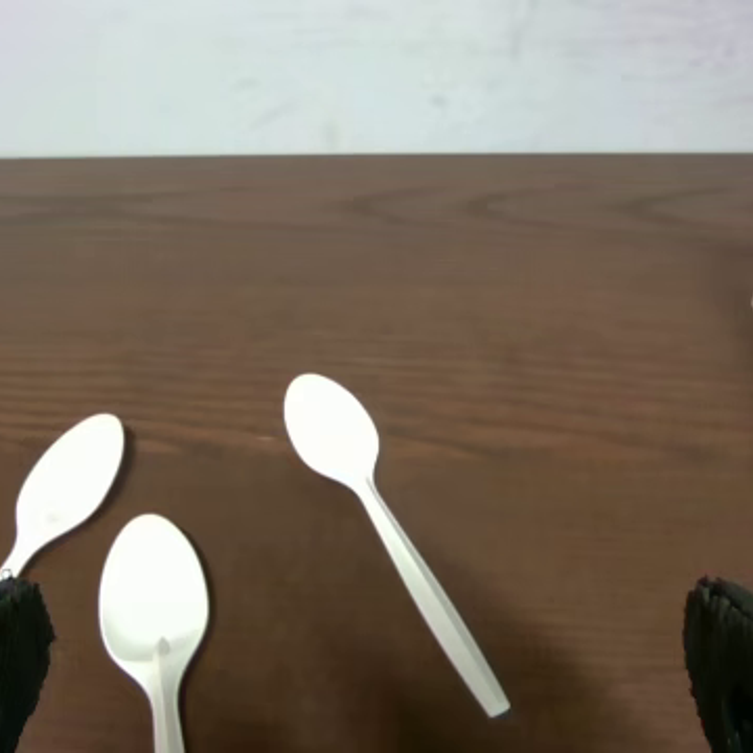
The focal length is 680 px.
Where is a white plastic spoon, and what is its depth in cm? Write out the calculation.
Position in the image: (151, 592)
Opposite edges: (101, 633), (203, 633)
Size in pixels = 203 - 101 = 102 px
Physical size: about 3.6 cm
Depth = focal length * physical size / size in pixels = 680 * 3.6 / 102 = 24.0 cm
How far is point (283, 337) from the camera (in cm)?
37.6
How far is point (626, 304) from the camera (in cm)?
39.5
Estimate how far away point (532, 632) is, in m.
0.241
